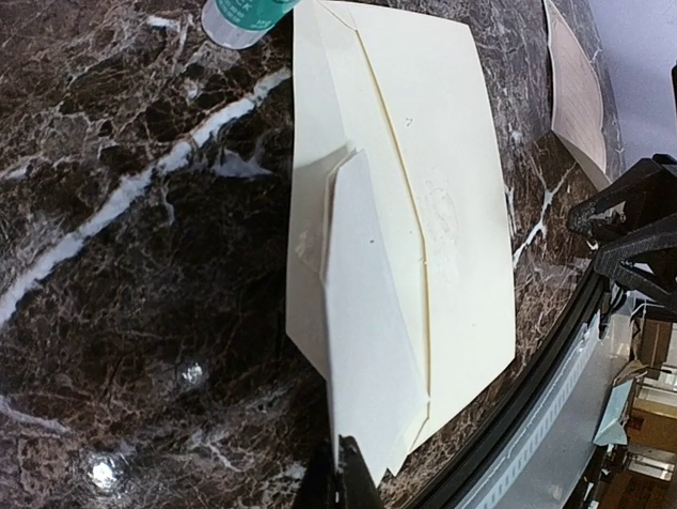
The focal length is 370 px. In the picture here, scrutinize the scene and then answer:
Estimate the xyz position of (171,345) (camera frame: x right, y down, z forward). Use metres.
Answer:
(-0.051, 0.028, 0.102)

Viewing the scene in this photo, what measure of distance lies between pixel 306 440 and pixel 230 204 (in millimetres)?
96

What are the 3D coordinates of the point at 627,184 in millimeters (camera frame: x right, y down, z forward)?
(177, -43, 174)

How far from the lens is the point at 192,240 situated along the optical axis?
105 millimetres

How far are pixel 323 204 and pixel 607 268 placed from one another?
0.510ft

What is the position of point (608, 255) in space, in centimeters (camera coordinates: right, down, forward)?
(14.2, 0.0, 15.7)

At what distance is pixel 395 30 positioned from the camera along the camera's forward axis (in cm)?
14.8

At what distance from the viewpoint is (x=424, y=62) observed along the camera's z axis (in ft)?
0.522

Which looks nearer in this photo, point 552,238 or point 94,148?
point 94,148

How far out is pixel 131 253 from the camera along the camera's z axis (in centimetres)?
9.4

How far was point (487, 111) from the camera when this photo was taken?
7.62 inches

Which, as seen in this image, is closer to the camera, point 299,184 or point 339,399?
point 339,399

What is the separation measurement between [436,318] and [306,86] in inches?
4.71

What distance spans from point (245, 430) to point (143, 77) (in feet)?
0.401

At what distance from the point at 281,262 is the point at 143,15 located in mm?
95

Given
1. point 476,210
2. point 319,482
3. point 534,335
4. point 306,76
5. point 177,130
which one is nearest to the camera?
point 319,482

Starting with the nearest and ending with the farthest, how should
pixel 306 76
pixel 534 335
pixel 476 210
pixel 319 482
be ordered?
1. pixel 319 482
2. pixel 306 76
3. pixel 476 210
4. pixel 534 335

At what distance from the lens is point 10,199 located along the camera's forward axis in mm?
71

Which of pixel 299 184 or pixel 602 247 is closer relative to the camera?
pixel 299 184

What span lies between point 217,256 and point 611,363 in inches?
26.31

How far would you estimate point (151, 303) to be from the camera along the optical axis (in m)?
0.098

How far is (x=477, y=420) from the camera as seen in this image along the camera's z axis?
216 mm

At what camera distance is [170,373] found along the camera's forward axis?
0.103 m
